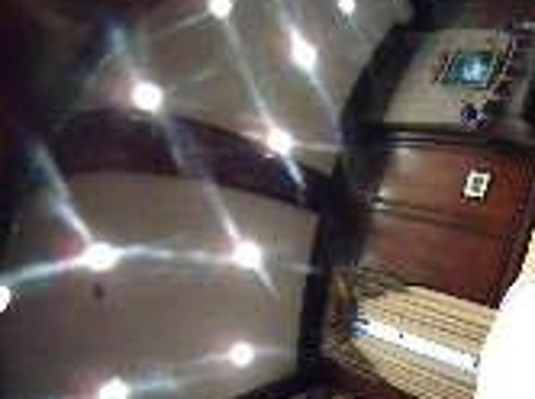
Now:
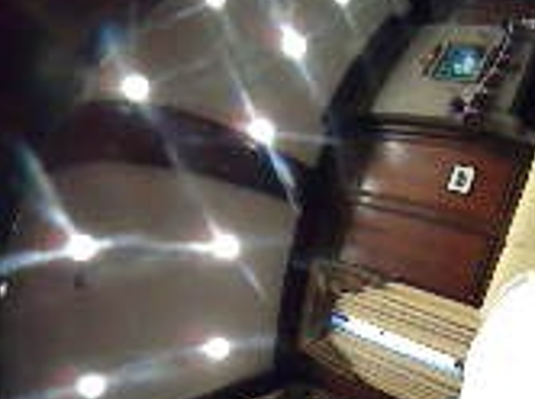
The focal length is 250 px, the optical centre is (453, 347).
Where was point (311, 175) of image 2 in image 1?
[327, 183]
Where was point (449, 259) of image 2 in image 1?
[468, 262]
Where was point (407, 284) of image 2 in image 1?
[428, 288]
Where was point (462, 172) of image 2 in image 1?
[477, 177]
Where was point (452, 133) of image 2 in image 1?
[465, 139]
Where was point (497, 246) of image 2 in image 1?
[514, 249]
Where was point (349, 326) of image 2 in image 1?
[370, 330]
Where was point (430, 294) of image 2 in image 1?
[451, 297]
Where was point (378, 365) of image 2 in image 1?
[402, 367]
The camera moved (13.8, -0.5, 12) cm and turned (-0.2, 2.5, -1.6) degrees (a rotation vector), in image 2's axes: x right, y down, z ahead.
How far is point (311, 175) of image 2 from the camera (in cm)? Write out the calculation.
Match in image 1: (327, 183)
Lens distortion: too large to triangulate
Estimated depth: about 302.7 cm
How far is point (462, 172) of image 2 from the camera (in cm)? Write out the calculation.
Match in image 1: (477, 177)
Lens distortion: too large to triangulate
Estimated depth: about 283.7 cm
